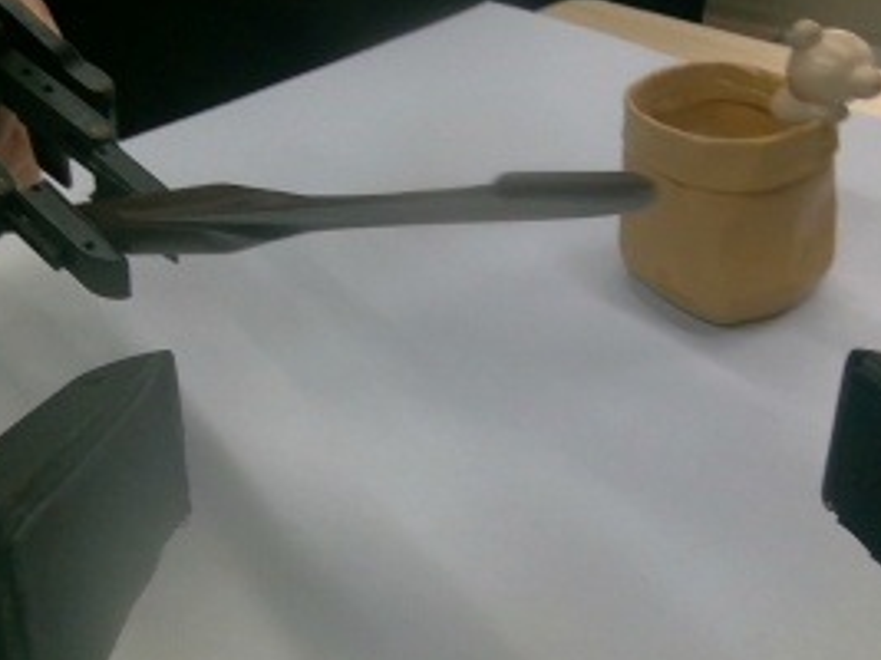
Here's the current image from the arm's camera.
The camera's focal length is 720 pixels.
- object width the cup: 64 mm
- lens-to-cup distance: 249 mm
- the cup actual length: 107 mm
